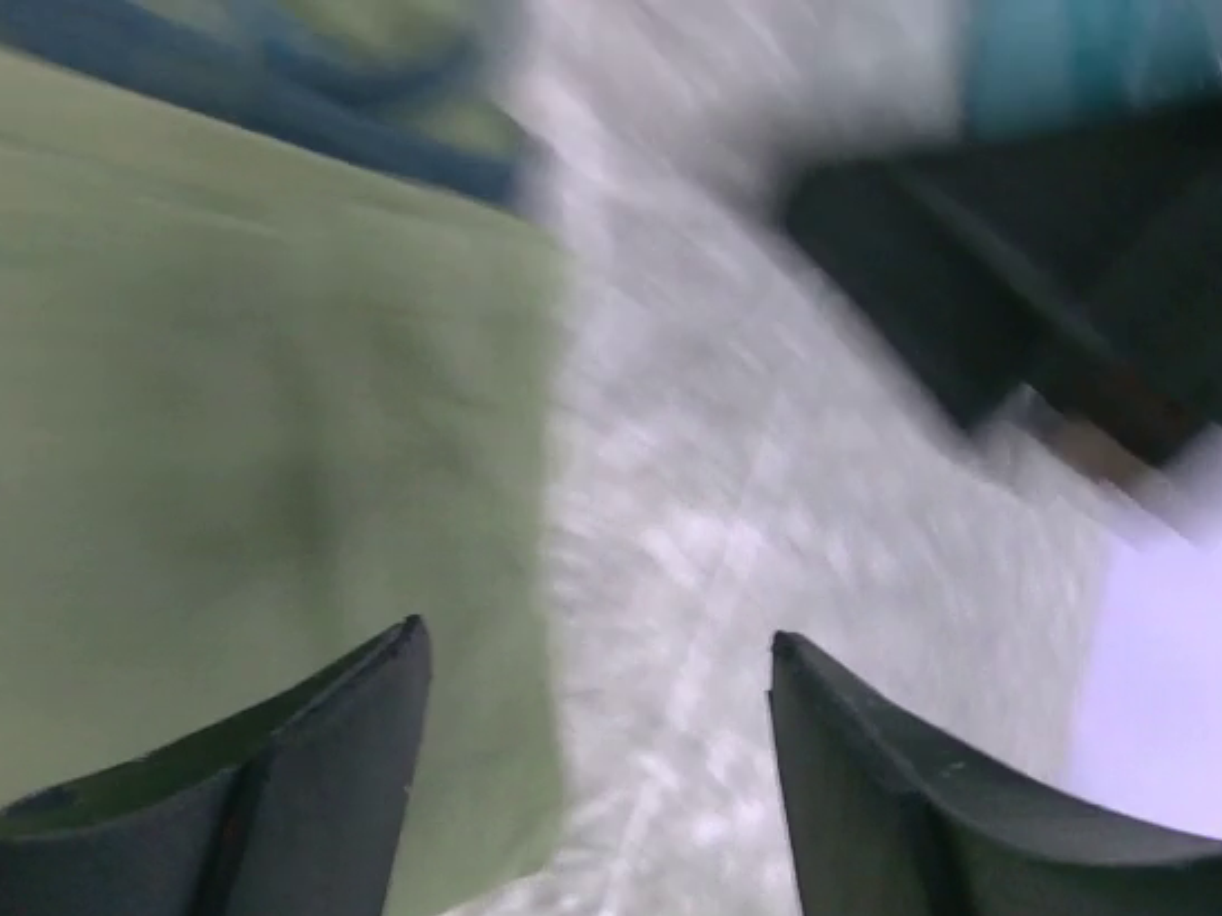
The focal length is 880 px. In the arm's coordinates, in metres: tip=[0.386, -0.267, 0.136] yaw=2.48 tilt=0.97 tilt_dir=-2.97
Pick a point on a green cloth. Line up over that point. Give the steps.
Green cloth: at (235, 369)
Going straight down, the gripper lands at: (304, 534)
Gap right in the image ≈ -0.016 m
Gap up in the image ≈ 0.043 m
Image right, in the arm's axes = (cos(yaw), sin(yaw)) = (cos(2.48), sin(2.48)) = (-0.789, 0.614)
Image up, in the arm's axes = (-sin(yaw), cos(yaw)) = (-0.614, -0.789)
Move = gap right × image right + gap up × image up = -0.016 × (-0.789, 0.614) + 0.043 × (-0.614, -0.789) = (-0.014, -0.044) m
Target = tip + move = (0.386, -0.267) + (-0.014, -0.044) = (0.372, -0.311) m
Distance to move = √((-0.014)² + (-0.044)²) = 0.046 m
Lined up already (within 0.02 m)? 0.046 ≥ 0.02, so no
